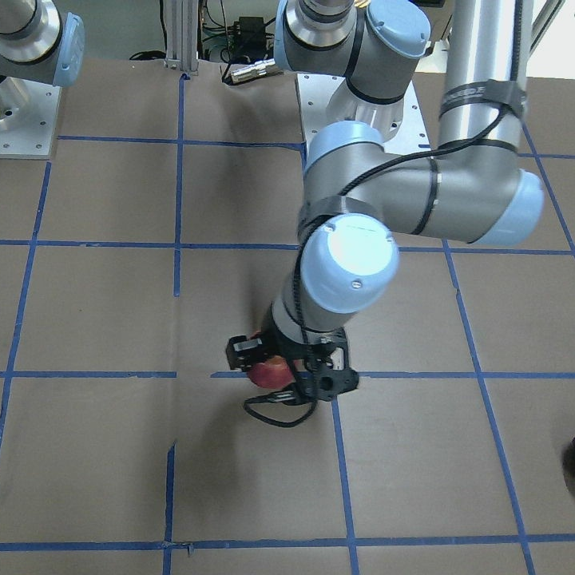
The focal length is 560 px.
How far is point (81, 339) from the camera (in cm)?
87.2
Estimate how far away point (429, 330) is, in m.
0.915
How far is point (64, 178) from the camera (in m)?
1.033
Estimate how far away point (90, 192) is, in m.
1.026
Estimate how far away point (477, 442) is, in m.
0.827
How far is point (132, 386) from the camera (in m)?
0.840
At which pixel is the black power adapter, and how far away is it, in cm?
(248, 33), 221.9 cm
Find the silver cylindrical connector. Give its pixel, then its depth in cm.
(259, 69), 117.4 cm
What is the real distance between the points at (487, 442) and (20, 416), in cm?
68.9
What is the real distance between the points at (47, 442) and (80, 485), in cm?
7.9
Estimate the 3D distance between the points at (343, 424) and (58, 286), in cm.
50.5
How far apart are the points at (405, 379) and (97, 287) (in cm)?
51.8
